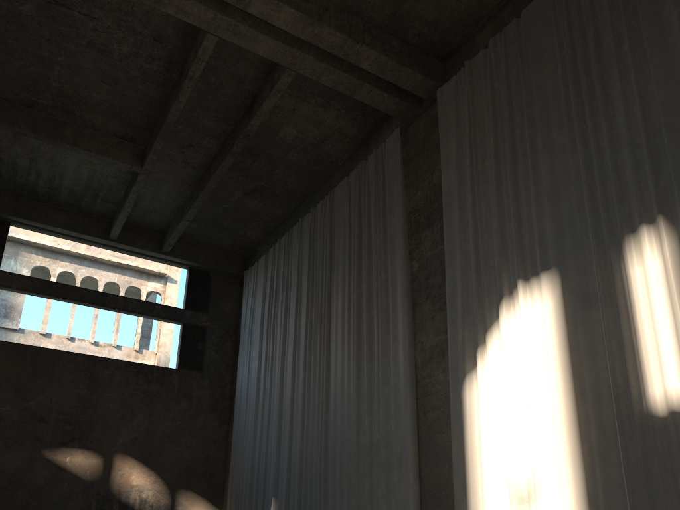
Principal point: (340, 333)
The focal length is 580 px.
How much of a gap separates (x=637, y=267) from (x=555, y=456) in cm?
229

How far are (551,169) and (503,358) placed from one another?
2.54 m

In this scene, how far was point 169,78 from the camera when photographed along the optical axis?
11026 mm

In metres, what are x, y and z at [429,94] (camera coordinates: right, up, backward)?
(1.63, 4.33, -10.55)

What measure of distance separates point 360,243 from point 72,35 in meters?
6.26

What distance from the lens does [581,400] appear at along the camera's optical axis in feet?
21.6

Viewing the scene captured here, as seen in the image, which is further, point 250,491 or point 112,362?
point 112,362

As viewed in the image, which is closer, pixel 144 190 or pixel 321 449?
pixel 321 449

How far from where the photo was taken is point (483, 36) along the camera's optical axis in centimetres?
970

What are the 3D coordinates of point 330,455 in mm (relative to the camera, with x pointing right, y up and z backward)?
(-182, -2299, -11059)

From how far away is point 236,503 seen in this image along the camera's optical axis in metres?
14.6

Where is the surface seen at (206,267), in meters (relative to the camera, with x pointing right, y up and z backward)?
(-3.95, 1.95, -17.29)

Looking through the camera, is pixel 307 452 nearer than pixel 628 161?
No

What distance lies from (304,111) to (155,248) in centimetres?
681

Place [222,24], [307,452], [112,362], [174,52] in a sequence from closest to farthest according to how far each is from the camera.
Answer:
[222,24] < [174,52] < [307,452] < [112,362]

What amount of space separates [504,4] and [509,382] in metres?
6.24

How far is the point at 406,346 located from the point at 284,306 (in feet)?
17.2

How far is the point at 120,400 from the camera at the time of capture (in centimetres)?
1514

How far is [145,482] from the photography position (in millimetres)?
14882

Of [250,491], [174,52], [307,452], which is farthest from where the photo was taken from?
[250,491]

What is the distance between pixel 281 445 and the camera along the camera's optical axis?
13.1 meters

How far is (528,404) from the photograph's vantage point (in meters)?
7.11

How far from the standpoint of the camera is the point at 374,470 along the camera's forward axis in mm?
9797
